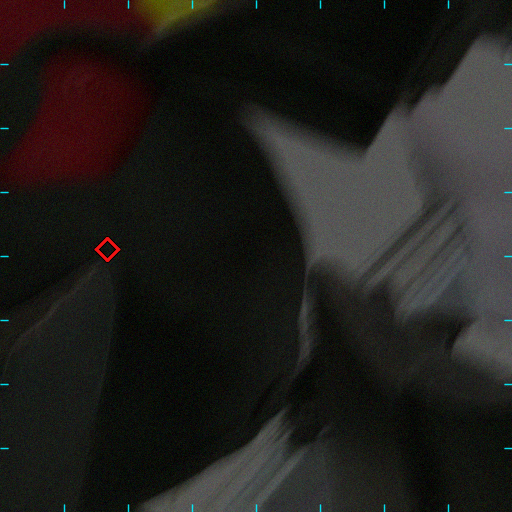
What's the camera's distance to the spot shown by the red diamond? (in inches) 6
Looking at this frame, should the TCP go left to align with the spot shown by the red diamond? yes
